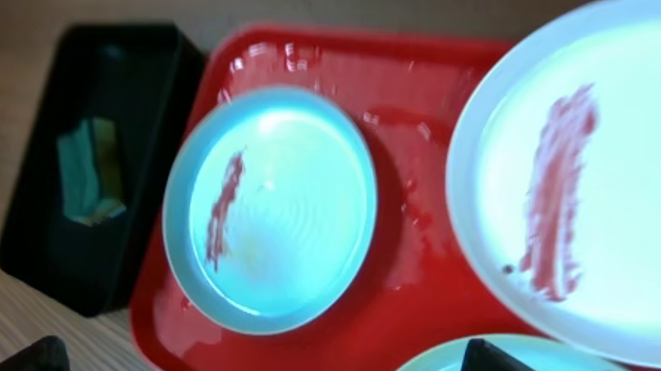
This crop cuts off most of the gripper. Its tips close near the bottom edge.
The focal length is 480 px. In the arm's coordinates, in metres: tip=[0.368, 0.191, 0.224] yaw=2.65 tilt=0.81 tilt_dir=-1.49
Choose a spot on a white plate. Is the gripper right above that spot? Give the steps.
White plate: pixel (626, 172)
Spot straight below the gripper: (454, 315)
Offset right in the picture ~ 0.095 m
Offset up in the picture ~ 0.076 m
Picture right, in the arm's axes = (cos(yaw), sin(yaw)) = (cos(2.65), sin(2.65)) = (-0.882, 0.472)
Picture up, in the arm's axes = (-sin(yaw), cos(yaw)) = (-0.472, -0.882)
Move = offset right * picture right + offset up * picture up = 0.095 * (-0.882, 0.472) + 0.076 * (-0.472, -0.882) = (-0.120, -0.022) m
Goal = tip + move = (0.368, 0.191) + (-0.120, -0.022) = (0.248, 0.169) m
Distance to move = sqrt((-0.120)**2 + (-0.022)**2) = 0.122 m
Lined up (within 0.02 m)? 0.122 >= 0.02, so no
